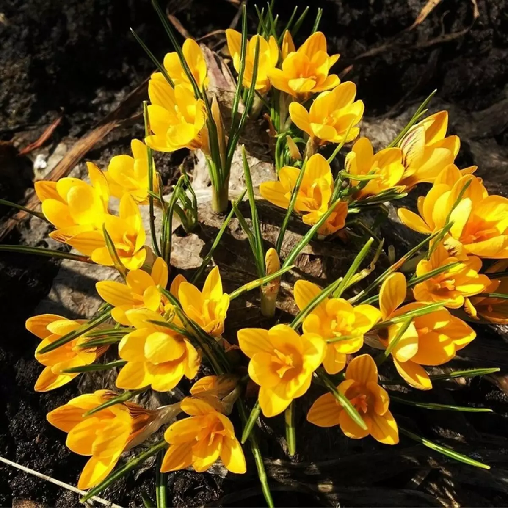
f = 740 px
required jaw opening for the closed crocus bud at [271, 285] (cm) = 0.9
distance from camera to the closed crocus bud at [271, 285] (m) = 0.348
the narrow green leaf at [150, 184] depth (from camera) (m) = 0.347
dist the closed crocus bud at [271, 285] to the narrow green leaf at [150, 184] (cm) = 7.4
